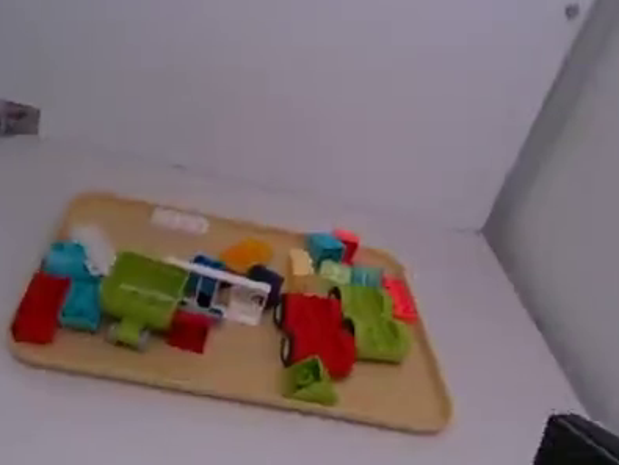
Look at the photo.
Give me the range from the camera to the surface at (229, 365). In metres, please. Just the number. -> 0.519
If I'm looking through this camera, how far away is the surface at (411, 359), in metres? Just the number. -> 0.600
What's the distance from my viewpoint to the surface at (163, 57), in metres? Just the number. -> 0.736
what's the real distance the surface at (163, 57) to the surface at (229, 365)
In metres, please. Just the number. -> 0.408
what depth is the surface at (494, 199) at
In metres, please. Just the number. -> 0.876
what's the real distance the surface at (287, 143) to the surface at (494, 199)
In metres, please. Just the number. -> 0.299
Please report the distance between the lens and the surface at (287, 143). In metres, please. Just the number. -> 0.808
